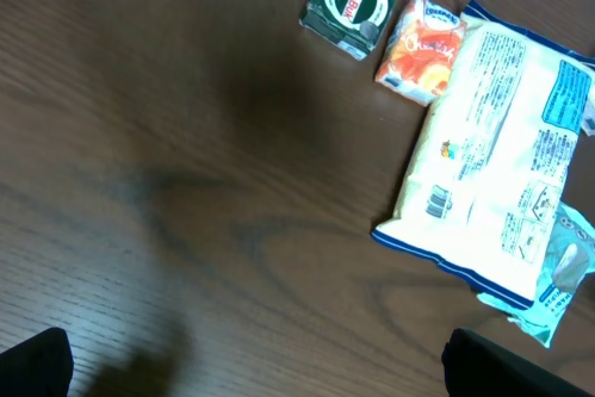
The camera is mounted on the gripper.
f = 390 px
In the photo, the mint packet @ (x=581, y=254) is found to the right of the gripper.
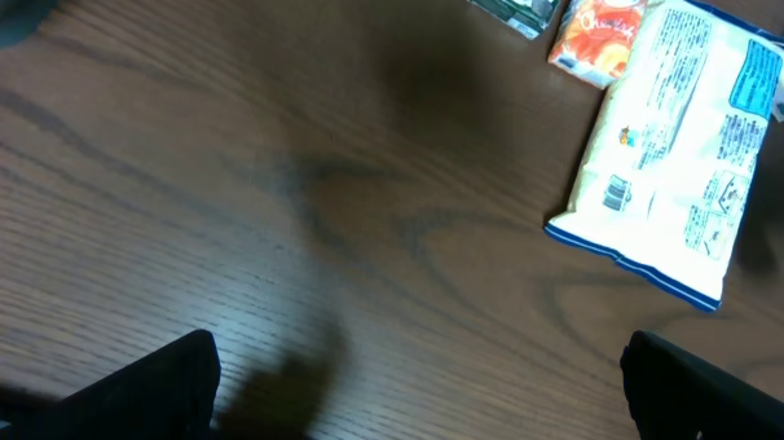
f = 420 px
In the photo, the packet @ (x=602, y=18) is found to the right of the gripper.
